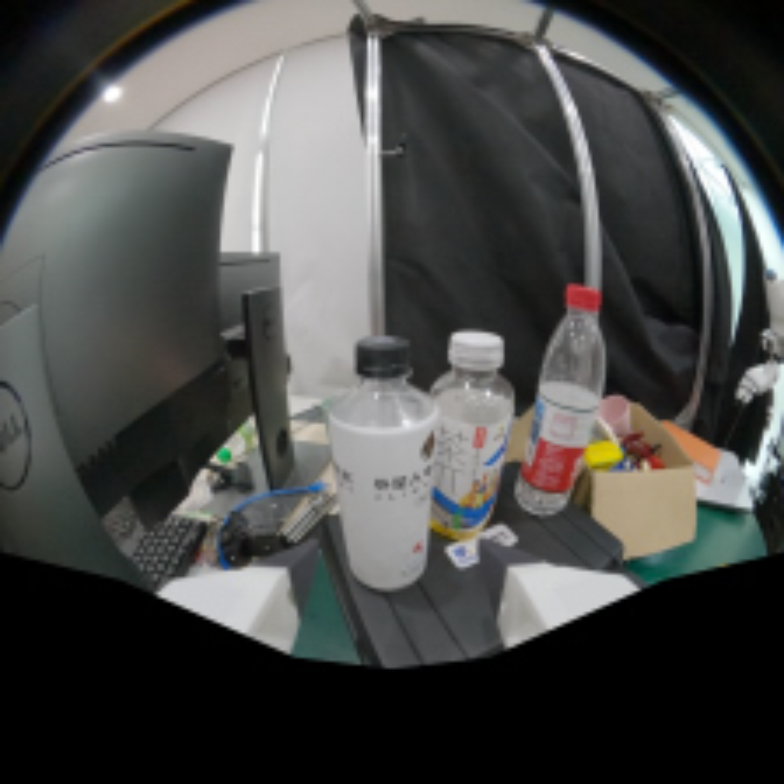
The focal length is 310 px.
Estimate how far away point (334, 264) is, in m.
1.100
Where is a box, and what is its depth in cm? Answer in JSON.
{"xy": [642, 495], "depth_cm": 29.3}
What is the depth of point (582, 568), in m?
0.200
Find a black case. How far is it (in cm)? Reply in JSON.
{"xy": [439, 614], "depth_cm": 18.4}
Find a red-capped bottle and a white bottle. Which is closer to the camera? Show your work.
Red-capped bottle: at (565, 421), depth ~ 22.7 cm
White bottle: at (383, 481), depth ~ 15.9 cm
Depths: 15.9 < 22.7
Answer: white bottle
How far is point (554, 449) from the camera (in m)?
0.239
